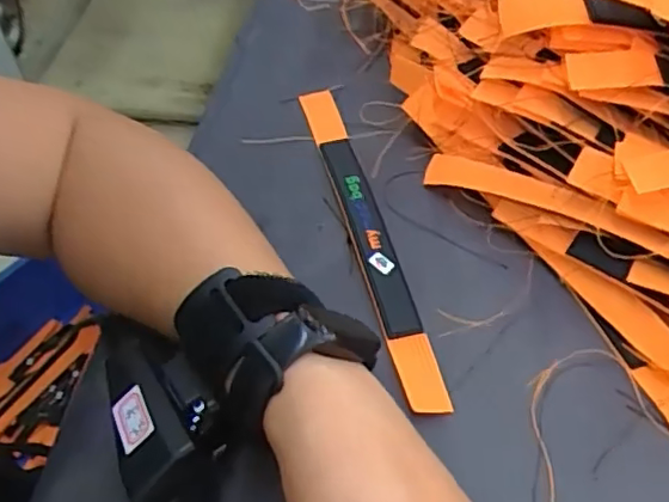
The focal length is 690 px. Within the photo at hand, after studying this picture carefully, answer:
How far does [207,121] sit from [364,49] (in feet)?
0.398

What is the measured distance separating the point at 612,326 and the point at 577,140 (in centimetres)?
9.3

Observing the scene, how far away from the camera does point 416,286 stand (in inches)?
13.69

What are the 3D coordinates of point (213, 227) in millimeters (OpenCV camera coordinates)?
(-53, -10, 299)

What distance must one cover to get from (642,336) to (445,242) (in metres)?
0.106

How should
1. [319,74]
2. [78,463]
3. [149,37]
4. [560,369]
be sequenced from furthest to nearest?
[149,37], [319,74], [560,369], [78,463]

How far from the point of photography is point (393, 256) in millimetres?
355

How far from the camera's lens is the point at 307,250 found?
1.169 feet

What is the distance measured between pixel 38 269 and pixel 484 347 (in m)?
0.973

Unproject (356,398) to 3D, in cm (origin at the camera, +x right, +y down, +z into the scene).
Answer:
(0.7, 5.0, 23.1)

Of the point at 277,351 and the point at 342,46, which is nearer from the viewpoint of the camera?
the point at 277,351

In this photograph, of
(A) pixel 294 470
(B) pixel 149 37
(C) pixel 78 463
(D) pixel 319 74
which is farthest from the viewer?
(B) pixel 149 37

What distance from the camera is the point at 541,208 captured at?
345 millimetres

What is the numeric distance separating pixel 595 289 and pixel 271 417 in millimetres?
183

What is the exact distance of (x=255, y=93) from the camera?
1.424 feet

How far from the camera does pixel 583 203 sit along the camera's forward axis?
33.6 centimetres

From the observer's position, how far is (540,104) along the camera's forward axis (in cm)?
34.7

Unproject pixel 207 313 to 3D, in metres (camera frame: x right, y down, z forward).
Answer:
(-0.048, 0.024, 0.258)

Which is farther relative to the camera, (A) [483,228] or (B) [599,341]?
(A) [483,228]

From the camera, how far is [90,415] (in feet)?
0.990

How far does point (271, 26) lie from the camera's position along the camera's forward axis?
0.475m

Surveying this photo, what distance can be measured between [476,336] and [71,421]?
18.9cm

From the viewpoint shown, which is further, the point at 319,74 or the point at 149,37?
the point at 149,37
